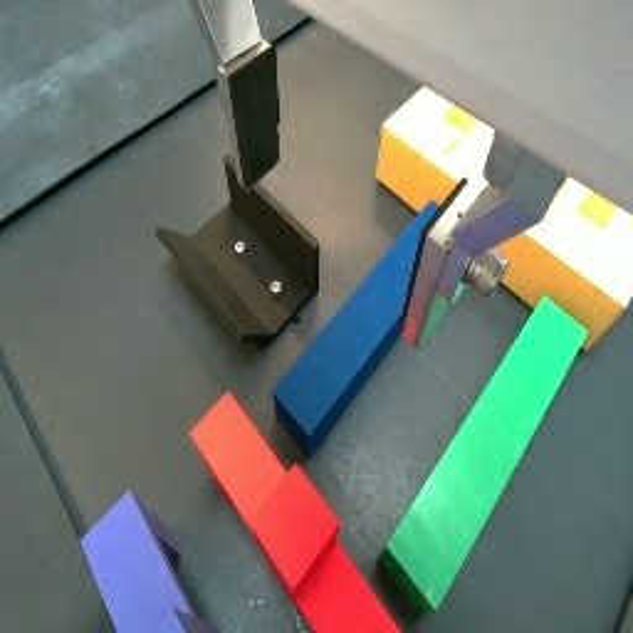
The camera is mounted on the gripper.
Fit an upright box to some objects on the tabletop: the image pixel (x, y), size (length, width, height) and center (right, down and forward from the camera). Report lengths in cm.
- black metal bracket: [253, 263]; [12.5, 8.7, 4.7]; [-7.1, -4.0, 34.1] cm

